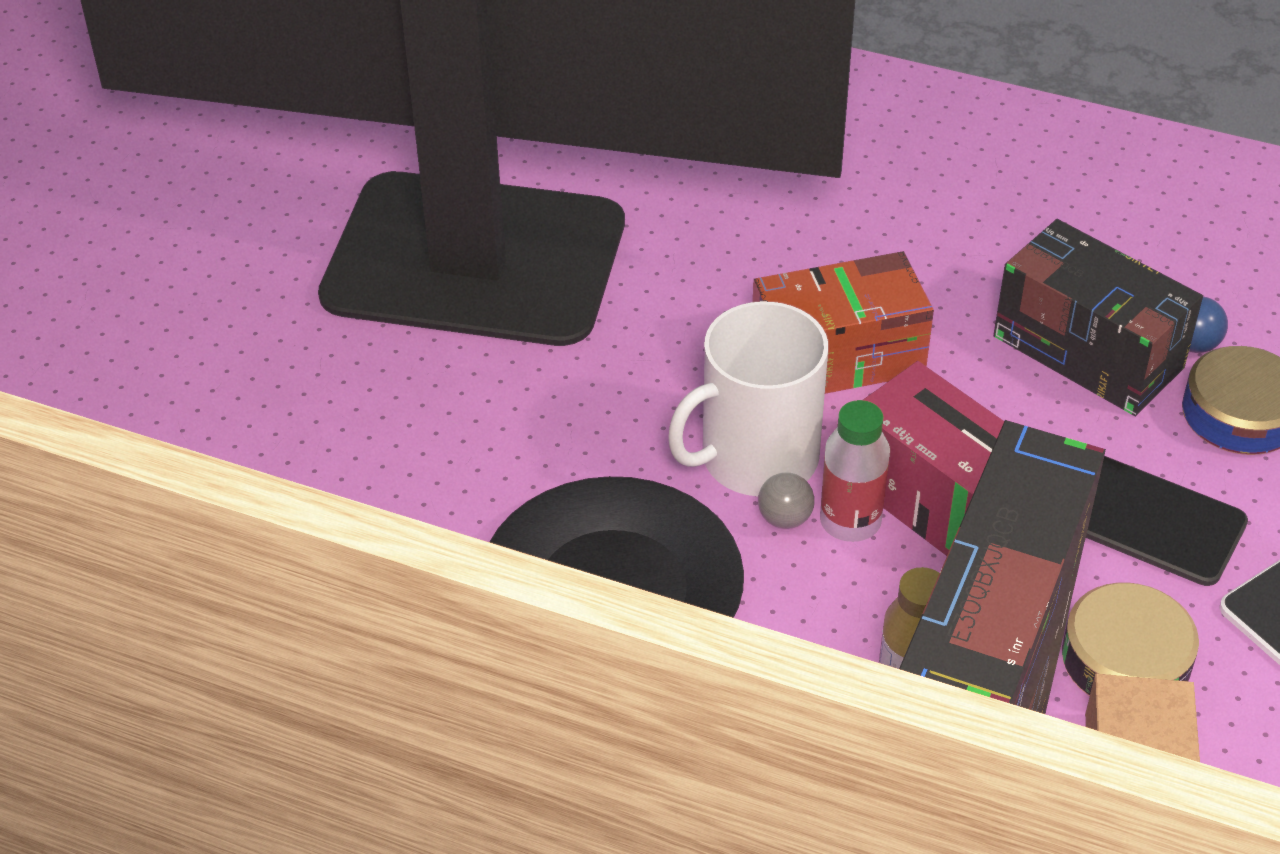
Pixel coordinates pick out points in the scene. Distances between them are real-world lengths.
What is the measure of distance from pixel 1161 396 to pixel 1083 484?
481 mm

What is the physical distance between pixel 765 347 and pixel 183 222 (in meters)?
0.516

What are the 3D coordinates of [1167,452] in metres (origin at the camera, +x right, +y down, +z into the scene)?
(0.384, 0.019, 1.519)

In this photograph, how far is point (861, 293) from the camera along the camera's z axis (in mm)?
1537

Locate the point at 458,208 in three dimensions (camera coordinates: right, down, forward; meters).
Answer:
(-0.138, -0.166, 1.589)

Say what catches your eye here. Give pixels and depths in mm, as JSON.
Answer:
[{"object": "bottle", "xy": [855, 473], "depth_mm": 1412}, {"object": "box", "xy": [860, 315], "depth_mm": 1521}]

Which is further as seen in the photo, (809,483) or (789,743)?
(809,483)

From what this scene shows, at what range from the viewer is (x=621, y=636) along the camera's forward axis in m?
0.712

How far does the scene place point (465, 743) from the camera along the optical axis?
0.802m

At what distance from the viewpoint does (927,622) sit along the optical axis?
104.4 centimetres

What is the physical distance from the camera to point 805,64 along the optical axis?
4.790ft

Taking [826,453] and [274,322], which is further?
[274,322]

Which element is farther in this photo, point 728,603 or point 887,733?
point 728,603

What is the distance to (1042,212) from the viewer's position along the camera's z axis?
170.0 cm

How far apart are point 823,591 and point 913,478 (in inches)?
3.91

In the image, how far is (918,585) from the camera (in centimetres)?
128.8

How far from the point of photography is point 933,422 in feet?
4.709

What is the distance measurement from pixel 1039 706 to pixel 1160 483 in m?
0.320
